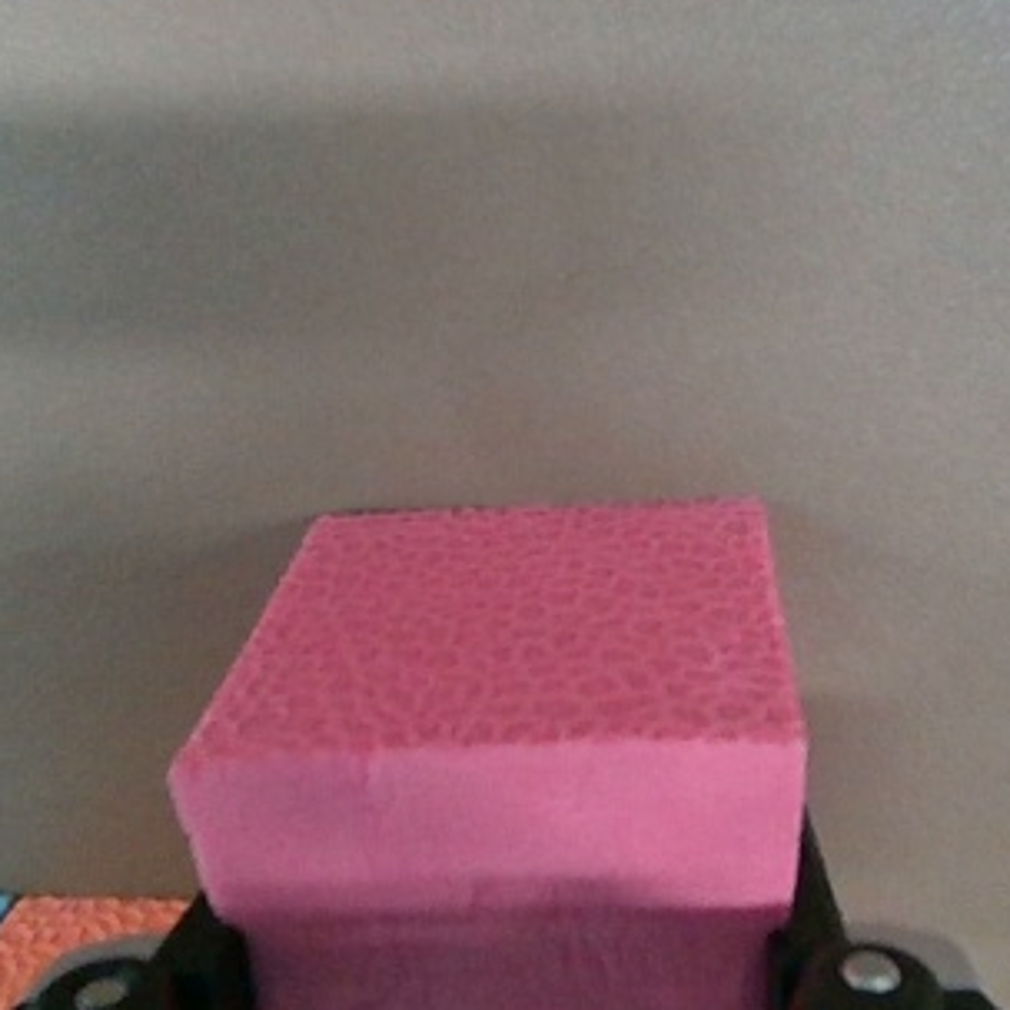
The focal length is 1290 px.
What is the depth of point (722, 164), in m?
0.16
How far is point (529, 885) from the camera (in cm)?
12.0
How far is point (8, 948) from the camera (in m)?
0.19
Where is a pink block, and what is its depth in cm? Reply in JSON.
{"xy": [493, 772], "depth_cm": 11.6}
